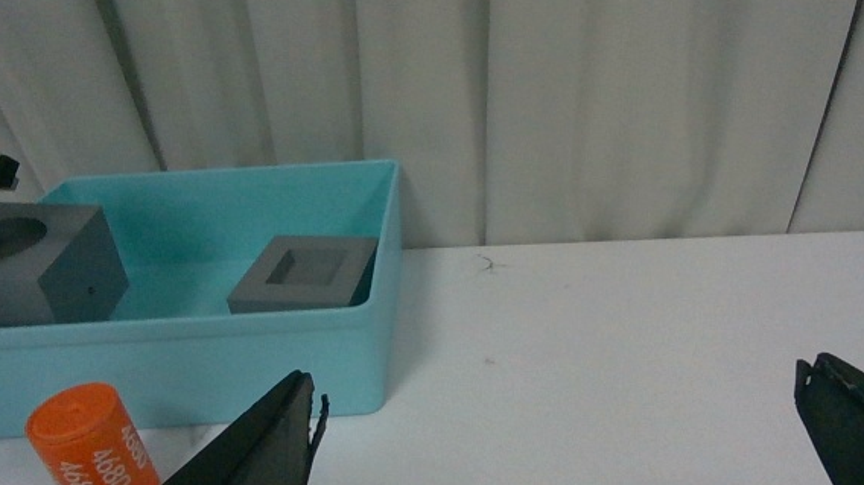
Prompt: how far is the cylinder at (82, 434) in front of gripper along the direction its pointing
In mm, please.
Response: About 151 mm.

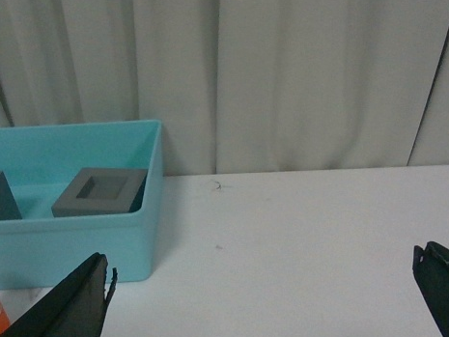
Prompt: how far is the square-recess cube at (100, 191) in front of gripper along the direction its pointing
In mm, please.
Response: About 315 mm.

